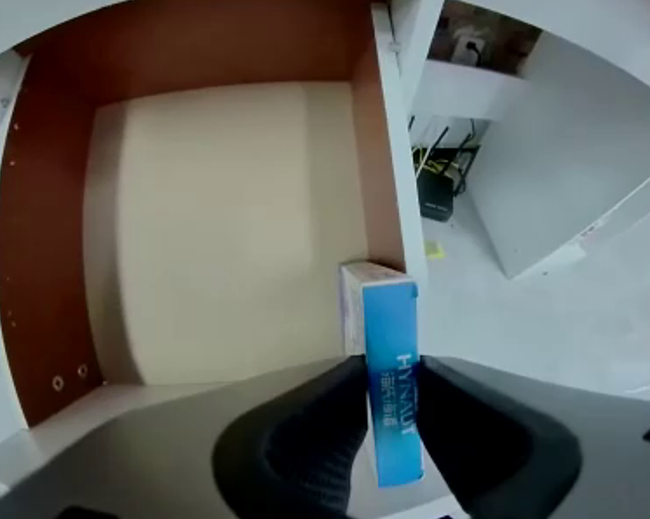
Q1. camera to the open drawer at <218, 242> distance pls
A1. Maybe 9.1 in.

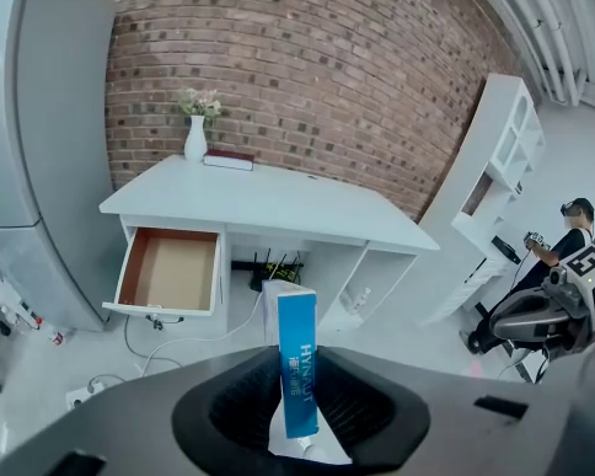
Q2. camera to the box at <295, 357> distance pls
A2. Maybe 3.7 in.

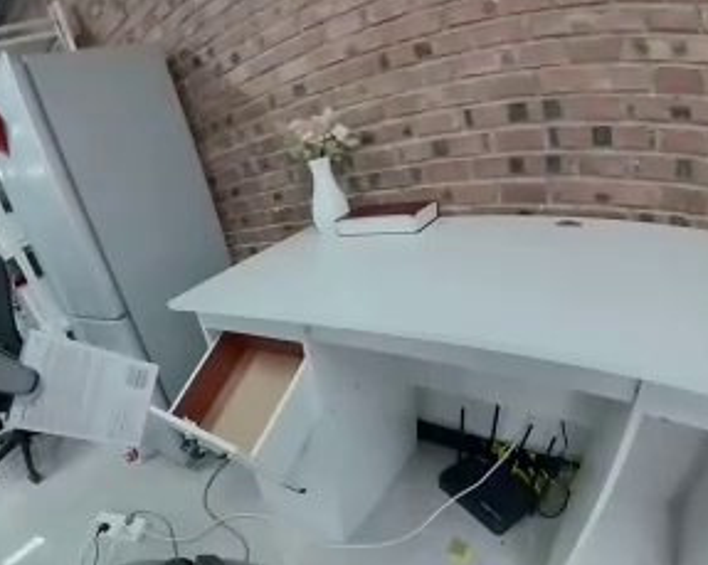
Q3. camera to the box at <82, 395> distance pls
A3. Maybe 9.8 in.

